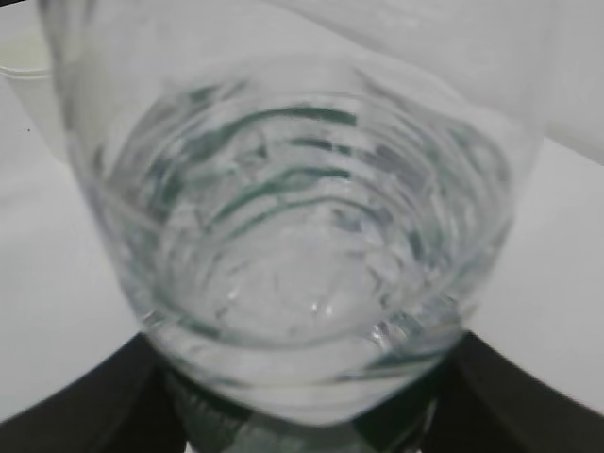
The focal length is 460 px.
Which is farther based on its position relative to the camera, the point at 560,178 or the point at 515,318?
the point at 560,178

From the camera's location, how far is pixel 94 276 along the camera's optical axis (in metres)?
0.30

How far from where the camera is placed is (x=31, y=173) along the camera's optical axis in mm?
379

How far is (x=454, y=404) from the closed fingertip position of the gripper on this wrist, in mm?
48

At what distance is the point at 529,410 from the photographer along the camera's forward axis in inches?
2.70

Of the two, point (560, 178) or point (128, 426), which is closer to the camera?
point (128, 426)

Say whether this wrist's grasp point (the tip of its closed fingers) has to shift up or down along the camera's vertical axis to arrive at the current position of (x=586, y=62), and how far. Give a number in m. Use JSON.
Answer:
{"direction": "up", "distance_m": 0.133}

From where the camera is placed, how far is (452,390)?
0.08 meters

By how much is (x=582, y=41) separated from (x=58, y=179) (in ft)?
1.35

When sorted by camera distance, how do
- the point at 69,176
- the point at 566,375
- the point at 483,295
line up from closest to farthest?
the point at 566,375, the point at 483,295, the point at 69,176

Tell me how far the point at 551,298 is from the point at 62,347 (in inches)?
11.31

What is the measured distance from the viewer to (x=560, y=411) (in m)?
0.07

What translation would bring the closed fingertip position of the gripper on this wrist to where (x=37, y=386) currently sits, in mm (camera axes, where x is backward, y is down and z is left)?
(-126, 68, 140)

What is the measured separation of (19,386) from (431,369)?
0.791 feet

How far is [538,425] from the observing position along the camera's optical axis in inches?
2.53

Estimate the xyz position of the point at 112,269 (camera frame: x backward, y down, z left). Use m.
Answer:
(-0.298, 0.038, 0.122)

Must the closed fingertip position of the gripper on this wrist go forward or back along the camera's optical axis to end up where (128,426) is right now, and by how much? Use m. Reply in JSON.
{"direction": "back", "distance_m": 0.055}

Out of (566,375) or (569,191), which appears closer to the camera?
(566,375)

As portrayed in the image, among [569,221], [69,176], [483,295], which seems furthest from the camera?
[69,176]

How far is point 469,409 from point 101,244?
0.959 feet

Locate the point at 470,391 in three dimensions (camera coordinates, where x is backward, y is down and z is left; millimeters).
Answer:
(-76, 30, -27)

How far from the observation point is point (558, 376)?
24.8cm

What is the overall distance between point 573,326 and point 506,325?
38mm

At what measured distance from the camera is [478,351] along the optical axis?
87mm

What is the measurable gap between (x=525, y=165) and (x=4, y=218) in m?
0.40

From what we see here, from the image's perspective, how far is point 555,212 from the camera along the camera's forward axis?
33.2 cm

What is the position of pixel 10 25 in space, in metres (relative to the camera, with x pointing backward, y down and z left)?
(-0.621, -0.246, 0.391)
